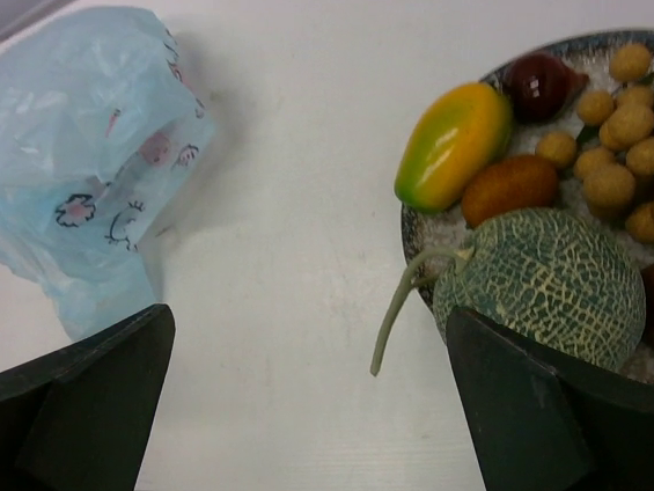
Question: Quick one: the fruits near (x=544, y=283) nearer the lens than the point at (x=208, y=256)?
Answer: yes

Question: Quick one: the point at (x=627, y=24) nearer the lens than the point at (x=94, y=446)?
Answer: no

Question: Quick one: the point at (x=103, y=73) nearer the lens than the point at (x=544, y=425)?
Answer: no

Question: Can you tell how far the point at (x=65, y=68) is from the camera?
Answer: 39.9 centimeters

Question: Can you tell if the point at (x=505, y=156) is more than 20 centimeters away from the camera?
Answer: yes

